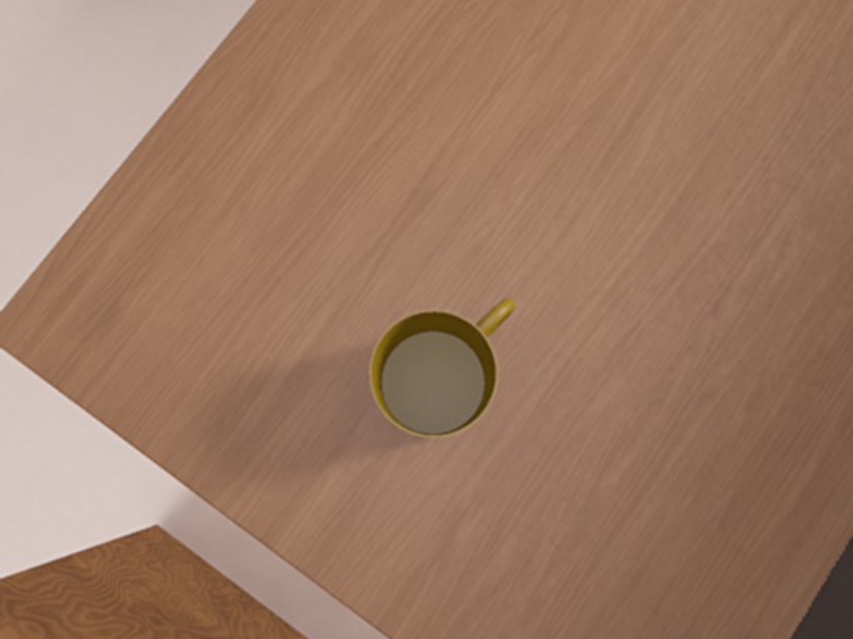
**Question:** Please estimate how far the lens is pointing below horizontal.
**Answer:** 79 deg

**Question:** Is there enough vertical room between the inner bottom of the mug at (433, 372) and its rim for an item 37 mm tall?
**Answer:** Yes

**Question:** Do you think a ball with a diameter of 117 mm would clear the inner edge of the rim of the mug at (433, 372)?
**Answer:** No

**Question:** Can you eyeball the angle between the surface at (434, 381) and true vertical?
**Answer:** 90 deg

